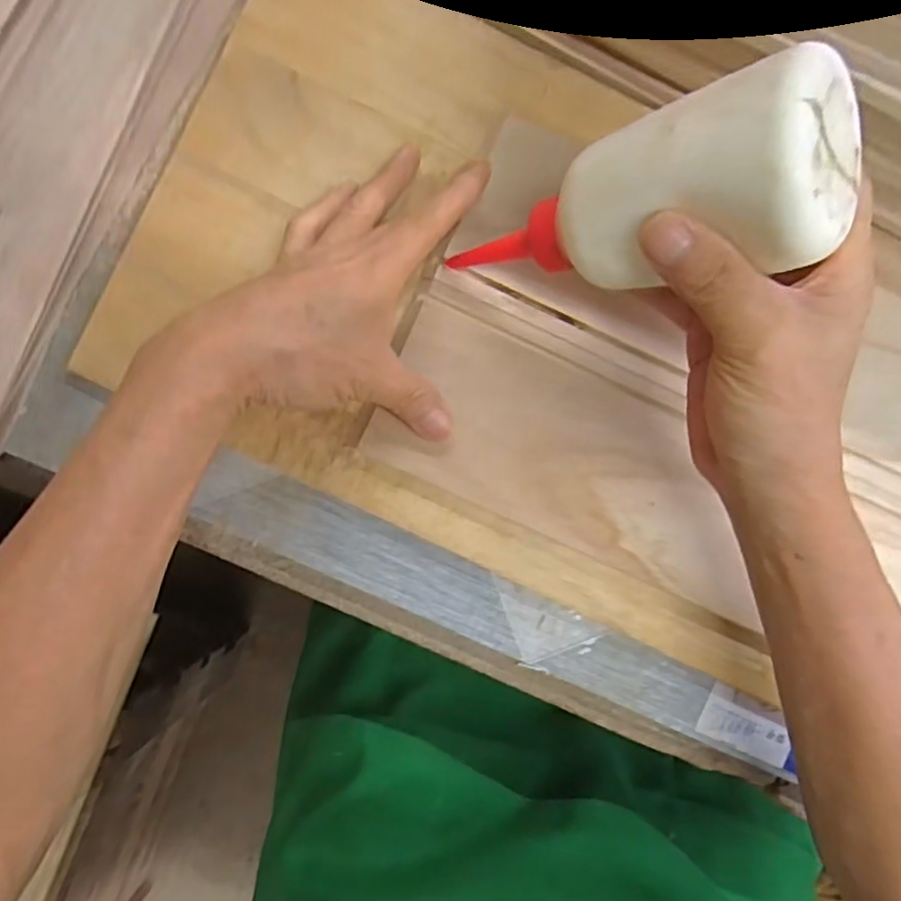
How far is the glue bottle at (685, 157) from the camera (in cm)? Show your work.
Edge pixels: (446, 267), (853, 83)
True size ≈ 17.3 cm
Apparent size = √((853 - 446)² + (267 - 83)²) = 447 px
Focal length ≈ 650 px
Depth = focal length · true size / apparent size = 650 · 17.3 / 447 = 25.2 cm
